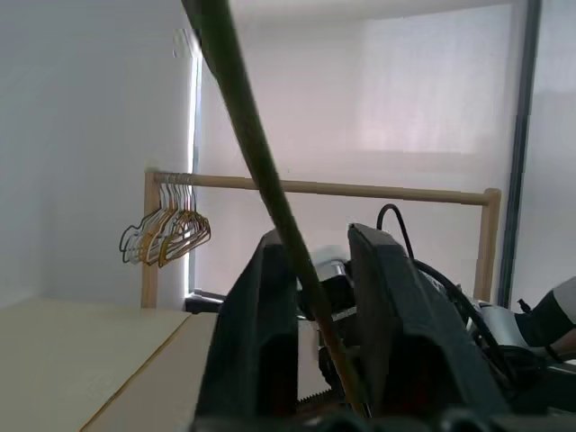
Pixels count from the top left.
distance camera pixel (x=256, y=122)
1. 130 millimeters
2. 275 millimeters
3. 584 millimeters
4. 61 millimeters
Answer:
4
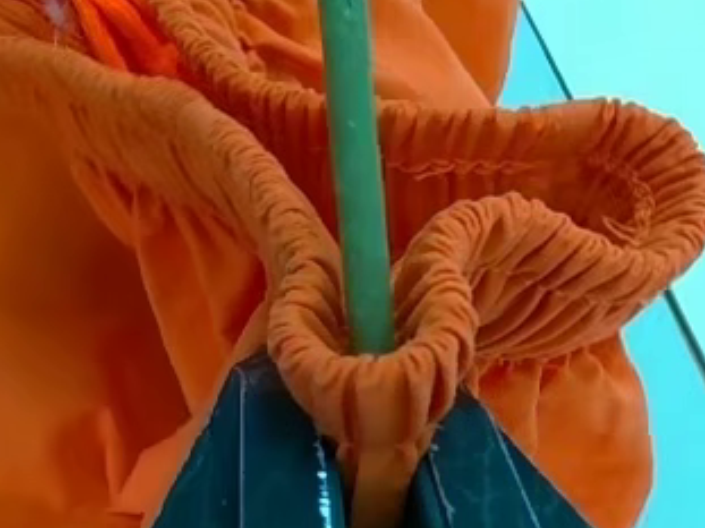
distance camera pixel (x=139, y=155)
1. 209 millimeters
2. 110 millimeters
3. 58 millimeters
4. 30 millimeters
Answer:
2
